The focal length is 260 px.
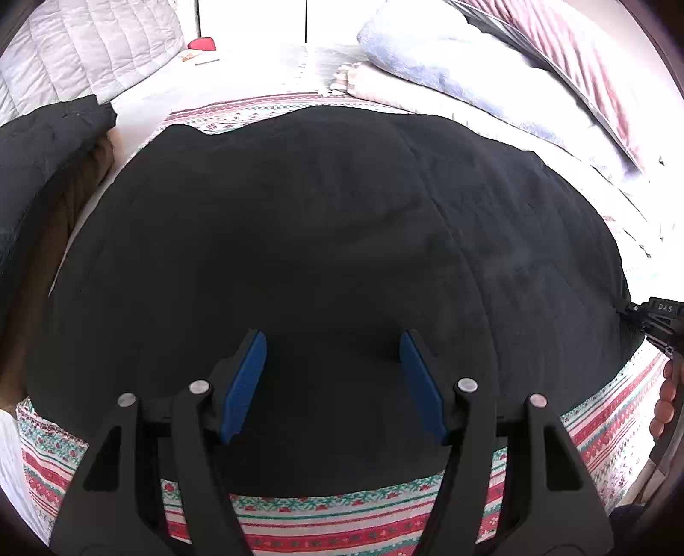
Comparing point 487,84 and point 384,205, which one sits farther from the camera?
point 487,84

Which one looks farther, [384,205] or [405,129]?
[405,129]

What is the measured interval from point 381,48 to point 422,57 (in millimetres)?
72

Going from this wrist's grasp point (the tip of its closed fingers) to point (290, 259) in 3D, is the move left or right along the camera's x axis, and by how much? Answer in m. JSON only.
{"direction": "left", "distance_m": 0.027}

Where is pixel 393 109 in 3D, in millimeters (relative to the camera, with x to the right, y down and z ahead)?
(107, -297, 411)

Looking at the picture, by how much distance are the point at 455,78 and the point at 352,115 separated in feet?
0.81

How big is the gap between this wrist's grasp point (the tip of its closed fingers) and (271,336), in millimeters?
34

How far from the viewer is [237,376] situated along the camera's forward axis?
0.274 feet

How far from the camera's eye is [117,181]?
0.664ft

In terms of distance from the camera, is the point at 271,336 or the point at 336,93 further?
the point at 336,93

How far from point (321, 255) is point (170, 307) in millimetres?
103

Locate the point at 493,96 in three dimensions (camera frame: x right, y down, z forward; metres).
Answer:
(0.284, -0.313, 0.328)

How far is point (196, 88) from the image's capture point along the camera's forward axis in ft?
1.66

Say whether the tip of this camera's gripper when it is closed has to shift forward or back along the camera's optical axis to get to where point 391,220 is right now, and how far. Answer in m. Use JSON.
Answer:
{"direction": "forward", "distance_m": 0.055}

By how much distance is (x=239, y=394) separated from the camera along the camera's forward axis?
3.16 inches

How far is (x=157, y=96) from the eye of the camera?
494 mm

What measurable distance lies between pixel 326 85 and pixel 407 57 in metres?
0.20

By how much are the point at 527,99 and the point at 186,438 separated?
0.59 meters

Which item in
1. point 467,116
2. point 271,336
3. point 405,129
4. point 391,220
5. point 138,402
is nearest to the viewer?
point 138,402

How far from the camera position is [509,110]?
1.087 ft

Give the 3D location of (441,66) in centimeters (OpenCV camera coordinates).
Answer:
(18.6, -35.5, 32.5)

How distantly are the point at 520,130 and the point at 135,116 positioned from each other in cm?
84.5

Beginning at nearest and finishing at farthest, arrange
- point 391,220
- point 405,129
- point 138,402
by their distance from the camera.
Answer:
1. point 138,402
2. point 391,220
3. point 405,129

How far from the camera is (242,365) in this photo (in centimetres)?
9.1

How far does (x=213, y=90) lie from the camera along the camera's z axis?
489mm

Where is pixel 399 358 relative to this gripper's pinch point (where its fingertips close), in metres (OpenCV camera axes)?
(0.035, 0.012, 0.002)

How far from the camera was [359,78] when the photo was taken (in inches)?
15.75
